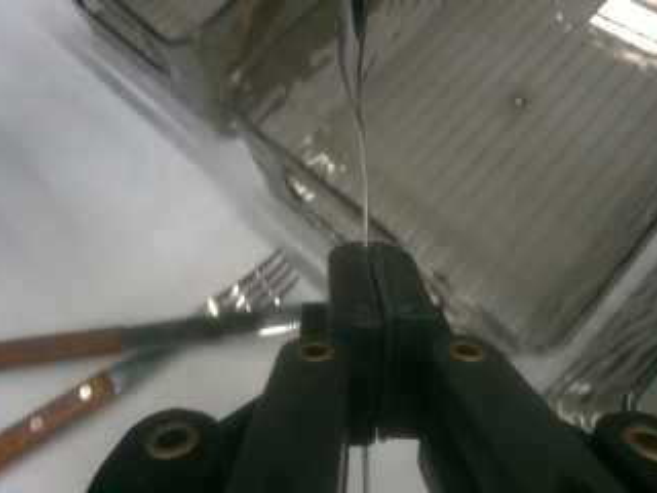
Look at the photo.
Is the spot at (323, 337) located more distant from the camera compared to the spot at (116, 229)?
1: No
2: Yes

1

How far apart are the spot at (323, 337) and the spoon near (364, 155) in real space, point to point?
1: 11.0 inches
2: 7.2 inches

2

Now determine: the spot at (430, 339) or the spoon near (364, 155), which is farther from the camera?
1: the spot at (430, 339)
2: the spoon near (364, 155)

2

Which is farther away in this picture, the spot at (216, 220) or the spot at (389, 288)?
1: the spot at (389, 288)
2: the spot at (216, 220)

2

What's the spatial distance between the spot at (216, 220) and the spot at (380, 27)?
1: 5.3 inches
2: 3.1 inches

1

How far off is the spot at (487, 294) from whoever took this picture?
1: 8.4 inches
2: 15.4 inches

1

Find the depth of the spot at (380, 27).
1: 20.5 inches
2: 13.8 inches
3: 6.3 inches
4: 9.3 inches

4

